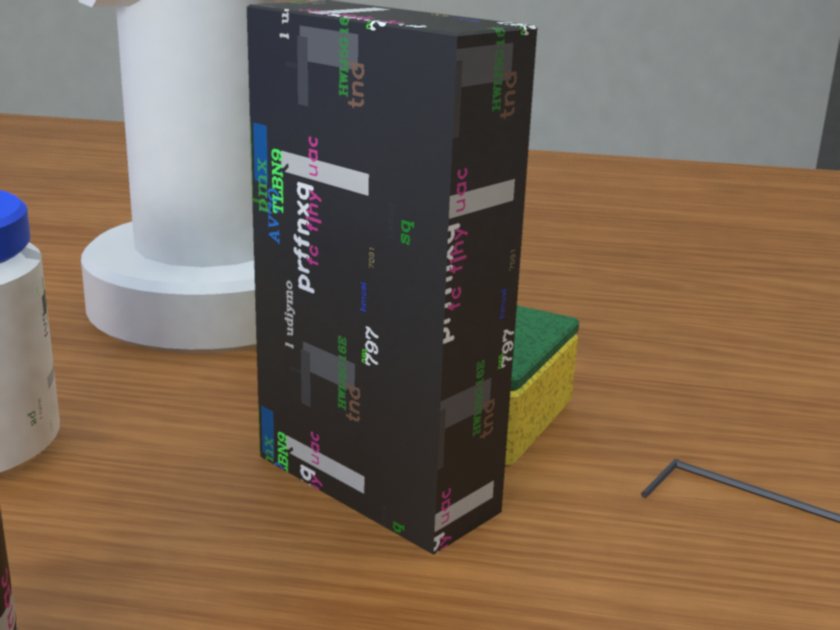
pixel 280,105 observed depth (centimetres):
32.5
the box at 389,254 observed depth (centimetres):
30.9
pixel 779,25 observed depth (centimetres):
308.1
pixel 69,397 observed depth (centimetres):
42.8
pixel 455,227 observed depth (centimetres):
29.2
